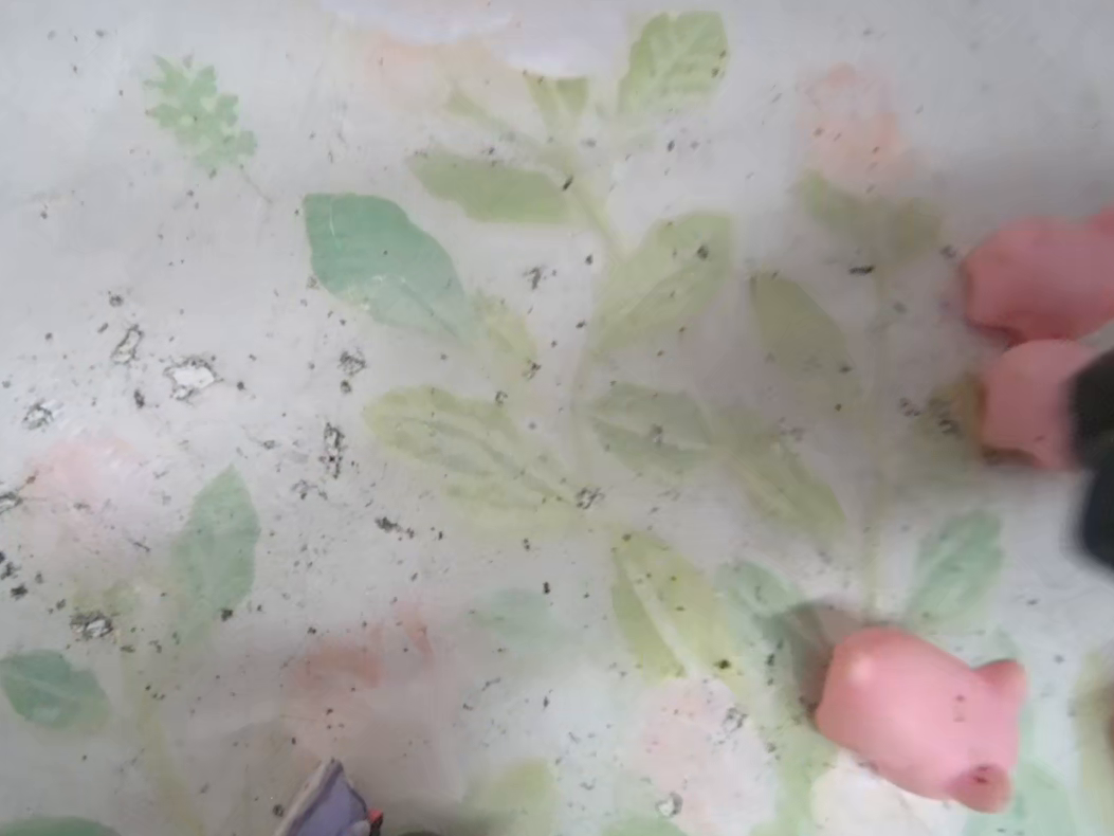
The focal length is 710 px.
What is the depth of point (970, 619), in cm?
19.3
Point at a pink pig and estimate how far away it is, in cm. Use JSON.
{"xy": [925, 714], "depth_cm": 15.7}
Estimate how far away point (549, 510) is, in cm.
17.7
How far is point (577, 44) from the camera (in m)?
0.215
